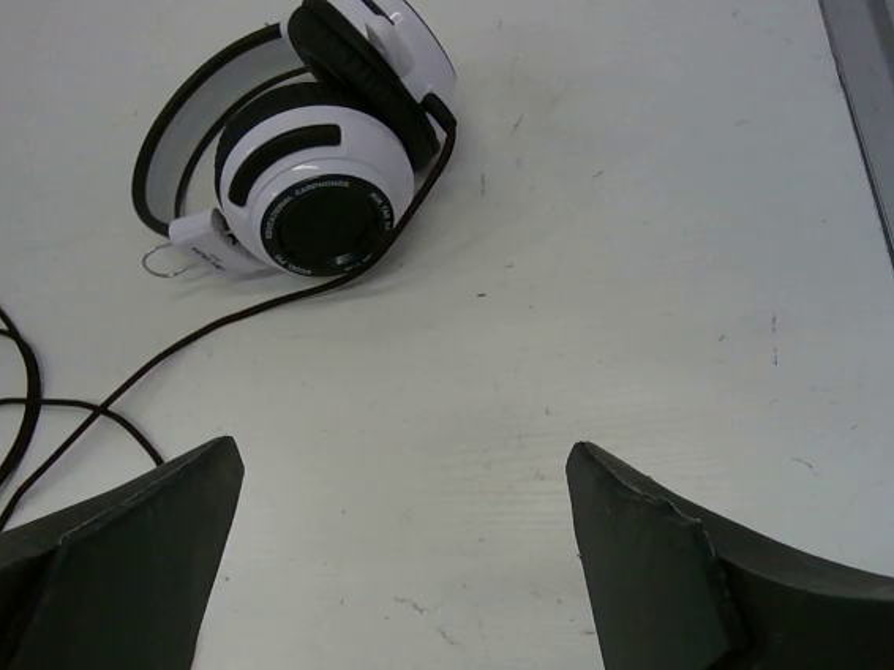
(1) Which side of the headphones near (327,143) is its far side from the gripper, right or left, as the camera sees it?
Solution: left
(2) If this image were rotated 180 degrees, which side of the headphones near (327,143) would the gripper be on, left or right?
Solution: left
